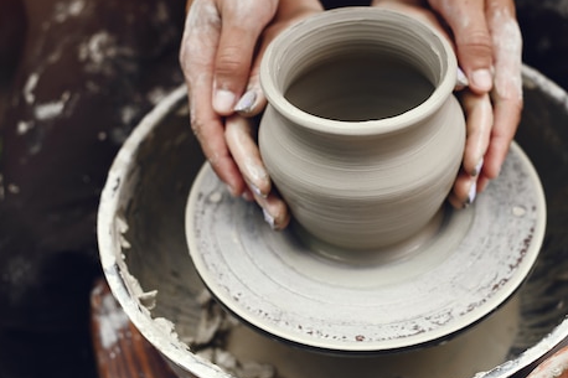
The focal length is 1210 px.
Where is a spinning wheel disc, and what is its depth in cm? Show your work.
Location: (370, 280)
Endpoints: (201, 275), (536, 255)
Apparent span = sqrt((536 - 201)^2 + (275 - 255)^2) = 336 px
Actual span: about 25.5 cm
Depth = focal length * actual span / apparent span = 1210 * 25.5 / 336 = 91.8 cm
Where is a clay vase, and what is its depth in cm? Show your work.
Location: (362, 124)
Endpoints: (352, 8), (370, 248)
Apparent span = sqrt((370 - 352)^2 + (248 - 8)^2) = 241 px
Actual span: about 17.7 cm
Depth = focal length * actual span / apparent span = 1210 * 17.7 / 241 = 88.9 cm
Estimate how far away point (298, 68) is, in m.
0.911
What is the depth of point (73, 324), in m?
1.088
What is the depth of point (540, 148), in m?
1.060
